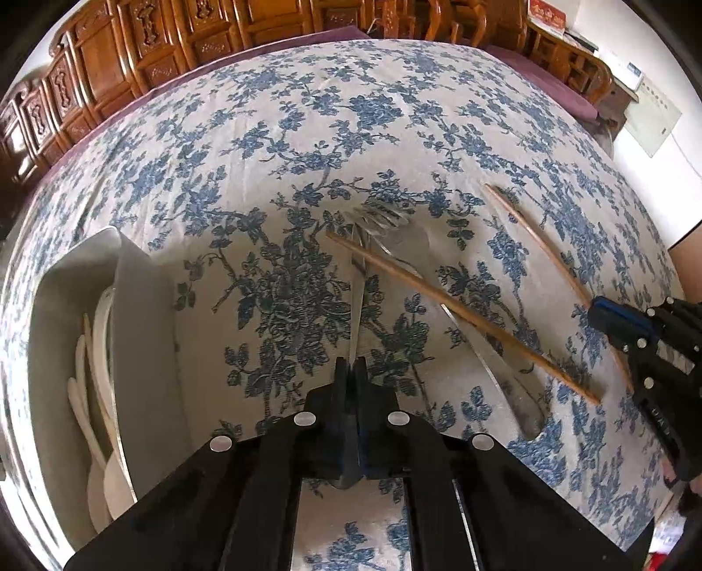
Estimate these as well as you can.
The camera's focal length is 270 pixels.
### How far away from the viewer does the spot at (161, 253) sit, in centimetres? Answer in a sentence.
From where the picture was taken, the spot at (161, 253) is about 15.8 cm away.

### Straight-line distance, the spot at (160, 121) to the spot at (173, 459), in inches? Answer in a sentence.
Between the spot at (160, 121) and the spot at (173, 459), the distance is 15.3 in.

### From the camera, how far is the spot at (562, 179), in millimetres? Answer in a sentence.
The z-distance from the camera to the spot at (562, 179) is 182 mm.

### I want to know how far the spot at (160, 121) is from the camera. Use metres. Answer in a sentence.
From where the picture was taken, the spot at (160, 121) is about 0.237 m away.

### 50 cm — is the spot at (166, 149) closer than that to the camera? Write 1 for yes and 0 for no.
1

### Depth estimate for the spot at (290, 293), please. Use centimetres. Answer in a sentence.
The depth of the spot at (290, 293) is 14.6 cm.

